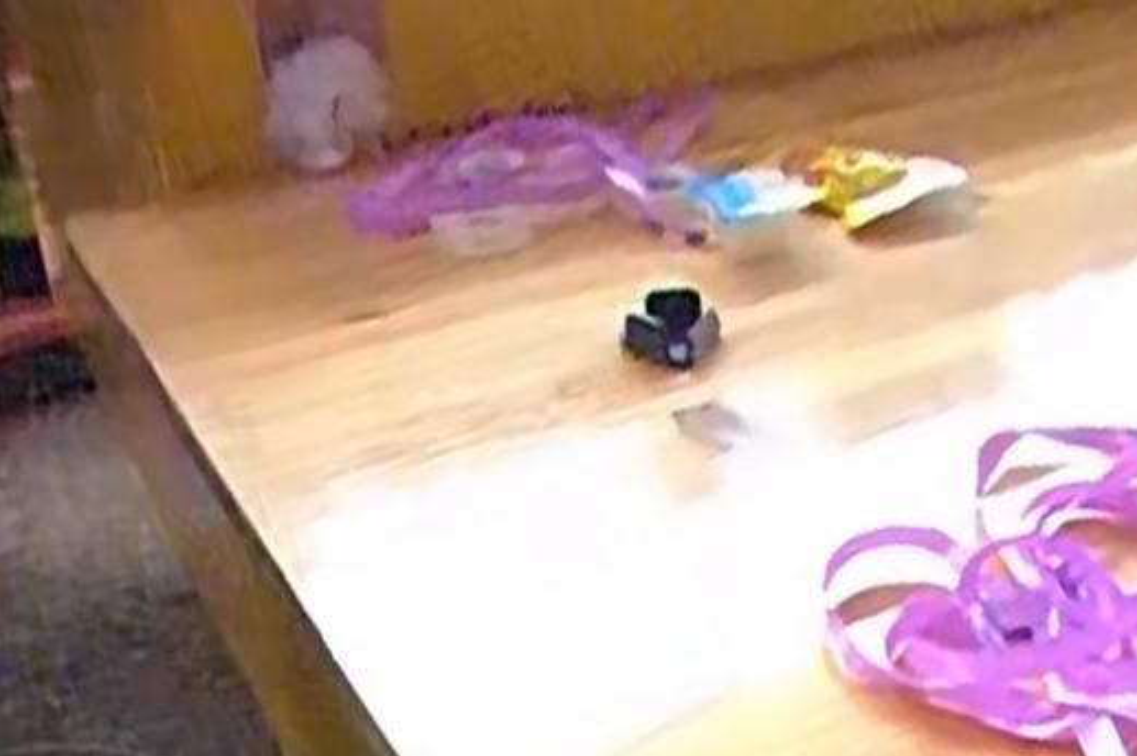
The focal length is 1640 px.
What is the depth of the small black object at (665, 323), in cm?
64.1
